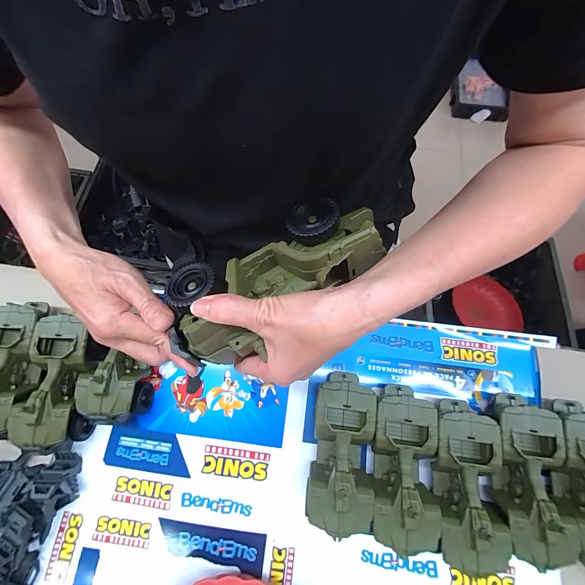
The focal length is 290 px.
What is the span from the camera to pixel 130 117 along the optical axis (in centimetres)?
16.1

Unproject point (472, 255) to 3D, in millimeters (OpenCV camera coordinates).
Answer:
(123, -25, 199)

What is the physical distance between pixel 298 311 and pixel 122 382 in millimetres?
327

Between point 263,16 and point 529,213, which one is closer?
point 263,16

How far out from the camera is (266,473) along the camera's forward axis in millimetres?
422

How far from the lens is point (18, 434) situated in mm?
376

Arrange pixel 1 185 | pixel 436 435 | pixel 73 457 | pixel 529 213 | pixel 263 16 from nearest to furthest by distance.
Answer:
pixel 263 16 → pixel 529 213 → pixel 1 185 → pixel 436 435 → pixel 73 457

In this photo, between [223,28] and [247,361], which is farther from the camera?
[247,361]

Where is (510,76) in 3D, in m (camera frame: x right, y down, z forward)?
(0.132, -0.131, 0.177)

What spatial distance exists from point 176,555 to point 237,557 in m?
0.082

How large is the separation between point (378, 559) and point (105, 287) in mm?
471

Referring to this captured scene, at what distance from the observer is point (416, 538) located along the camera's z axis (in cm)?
34.1

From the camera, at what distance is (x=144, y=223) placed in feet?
3.528

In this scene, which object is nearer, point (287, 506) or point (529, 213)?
point (529, 213)

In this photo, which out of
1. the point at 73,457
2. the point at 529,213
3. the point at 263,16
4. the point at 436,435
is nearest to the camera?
the point at 263,16

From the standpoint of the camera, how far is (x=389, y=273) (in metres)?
0.195

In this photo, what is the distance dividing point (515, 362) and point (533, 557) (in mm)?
245

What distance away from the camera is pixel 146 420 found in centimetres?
44.2

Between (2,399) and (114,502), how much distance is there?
8.06 inches

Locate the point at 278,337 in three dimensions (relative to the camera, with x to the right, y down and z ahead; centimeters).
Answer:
(-1.0, 3.1, 20.3)

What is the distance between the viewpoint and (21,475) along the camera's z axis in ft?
1.306

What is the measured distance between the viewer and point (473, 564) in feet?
1.092

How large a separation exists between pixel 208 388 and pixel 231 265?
293 millimetres
